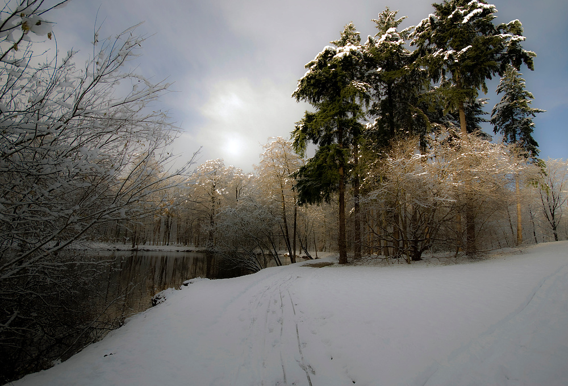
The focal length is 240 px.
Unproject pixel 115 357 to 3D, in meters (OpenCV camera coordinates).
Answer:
(-2.83, 2.78, 3.98)

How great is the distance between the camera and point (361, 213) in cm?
1298

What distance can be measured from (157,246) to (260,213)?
2869cm

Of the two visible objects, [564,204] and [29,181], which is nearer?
[29,181]

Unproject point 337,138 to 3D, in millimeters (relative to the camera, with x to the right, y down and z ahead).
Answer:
(3339, -3446, 14883)

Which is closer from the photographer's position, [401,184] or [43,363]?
[43,363]

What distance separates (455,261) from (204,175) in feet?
39.6

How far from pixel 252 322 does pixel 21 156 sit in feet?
16.4

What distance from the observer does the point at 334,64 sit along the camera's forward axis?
14.5 metres

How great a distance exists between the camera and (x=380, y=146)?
51.6 ft

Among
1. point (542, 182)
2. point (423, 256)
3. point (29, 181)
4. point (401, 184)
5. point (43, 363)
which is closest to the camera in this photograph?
point (29, 181)

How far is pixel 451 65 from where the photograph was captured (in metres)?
13.1

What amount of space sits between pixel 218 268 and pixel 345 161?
14.0 m

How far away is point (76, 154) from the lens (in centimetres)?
308

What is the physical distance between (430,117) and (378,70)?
17.3 feet

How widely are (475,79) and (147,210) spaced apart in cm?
1722

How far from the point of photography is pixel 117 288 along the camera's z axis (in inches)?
423

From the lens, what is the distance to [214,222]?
66.7 ft

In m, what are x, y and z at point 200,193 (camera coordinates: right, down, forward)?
(-10.17, 0.03, 28.73)

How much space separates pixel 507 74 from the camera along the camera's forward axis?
55.2 feet

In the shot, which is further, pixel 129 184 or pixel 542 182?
pixel 542 182

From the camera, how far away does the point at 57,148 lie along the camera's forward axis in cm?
245

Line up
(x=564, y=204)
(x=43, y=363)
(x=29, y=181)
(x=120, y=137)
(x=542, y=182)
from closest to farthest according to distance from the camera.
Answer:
(x=29, y=181)
(x=120, y=137)
(x=43, y=363)
(x=542, y=182)
(x=564, y=204)
